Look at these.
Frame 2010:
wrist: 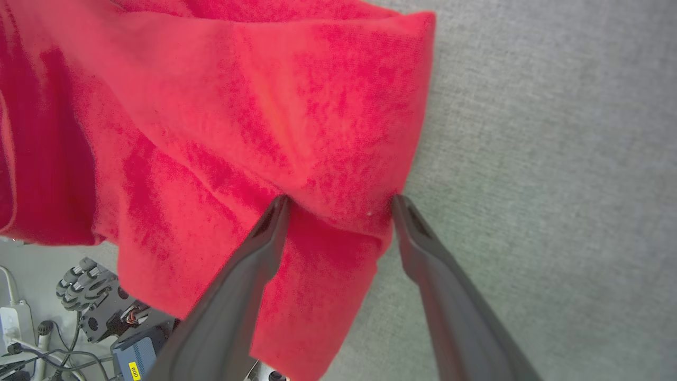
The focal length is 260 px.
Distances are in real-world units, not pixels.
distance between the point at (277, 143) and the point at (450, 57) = 8 centimetres
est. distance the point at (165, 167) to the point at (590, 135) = 20 centimetres
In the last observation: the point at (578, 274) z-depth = 11 centimetres
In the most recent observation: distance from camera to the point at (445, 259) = 8 centimetres
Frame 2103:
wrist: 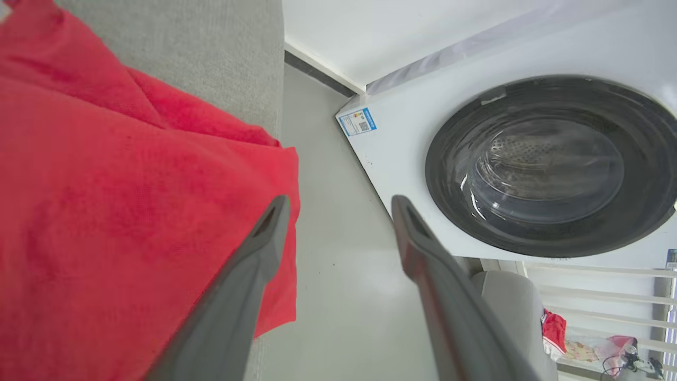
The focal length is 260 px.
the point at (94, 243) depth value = 10 centimetres
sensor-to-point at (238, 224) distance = 15 centimetres
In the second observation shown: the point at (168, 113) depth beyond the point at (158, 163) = 3 centimetres
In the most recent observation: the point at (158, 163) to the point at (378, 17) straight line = 62 centimetres
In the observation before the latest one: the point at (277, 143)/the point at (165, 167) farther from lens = the point at (165, 167)
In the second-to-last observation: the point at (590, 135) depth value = 10 centimetres
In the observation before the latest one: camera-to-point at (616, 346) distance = 10 centimetres
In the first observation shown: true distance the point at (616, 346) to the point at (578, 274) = 4 centimetres
